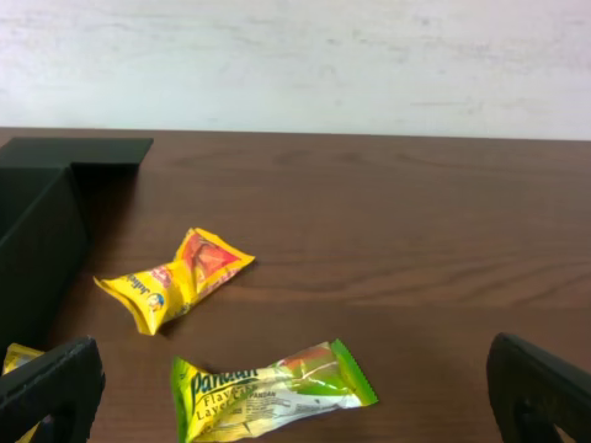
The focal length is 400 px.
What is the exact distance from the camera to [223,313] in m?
0.315

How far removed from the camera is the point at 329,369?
0.253 meters

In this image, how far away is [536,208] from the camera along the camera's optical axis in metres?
0.456

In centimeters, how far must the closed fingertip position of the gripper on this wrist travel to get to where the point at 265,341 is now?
20.8

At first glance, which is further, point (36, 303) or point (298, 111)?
point (298, 111)

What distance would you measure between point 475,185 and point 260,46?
0.340 metres

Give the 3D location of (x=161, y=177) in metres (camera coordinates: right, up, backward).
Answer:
(-0.163, 0.053, -0.484)

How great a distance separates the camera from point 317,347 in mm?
277

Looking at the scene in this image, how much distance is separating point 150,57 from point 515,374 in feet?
1.958

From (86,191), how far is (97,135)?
162 millimetres

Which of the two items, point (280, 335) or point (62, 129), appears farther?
point (62, 129)

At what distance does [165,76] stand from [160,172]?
170 mm

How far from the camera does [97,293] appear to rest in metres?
0.327

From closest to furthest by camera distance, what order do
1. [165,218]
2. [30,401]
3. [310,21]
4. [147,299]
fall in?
[30,401] < [147,299] < [165,218] < [310,21]

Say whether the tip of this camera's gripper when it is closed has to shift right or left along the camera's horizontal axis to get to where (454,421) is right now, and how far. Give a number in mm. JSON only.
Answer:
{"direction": "right", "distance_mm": 102}

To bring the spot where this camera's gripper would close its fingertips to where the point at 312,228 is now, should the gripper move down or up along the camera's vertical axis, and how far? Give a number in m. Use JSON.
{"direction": "up", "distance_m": 0.028}

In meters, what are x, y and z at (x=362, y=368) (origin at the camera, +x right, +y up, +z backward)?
(0.047, -0.102, -0.279)

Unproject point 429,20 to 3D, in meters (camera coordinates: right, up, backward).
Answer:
(0.178, 0.269, -0.532)

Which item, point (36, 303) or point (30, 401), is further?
point (36, 303)

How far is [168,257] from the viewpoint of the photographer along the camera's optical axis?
366 millimetres

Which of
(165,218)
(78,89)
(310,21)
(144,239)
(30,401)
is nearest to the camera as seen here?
(30,401)

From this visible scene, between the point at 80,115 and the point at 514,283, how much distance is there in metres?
0.619

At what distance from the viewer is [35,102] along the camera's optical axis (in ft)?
1.942

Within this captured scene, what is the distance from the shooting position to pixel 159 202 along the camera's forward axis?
0.440 m

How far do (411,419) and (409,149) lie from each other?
40.5 centimetres

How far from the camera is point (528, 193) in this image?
0.484 meters

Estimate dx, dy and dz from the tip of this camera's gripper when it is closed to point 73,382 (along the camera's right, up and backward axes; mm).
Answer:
(-46, 0, 11)
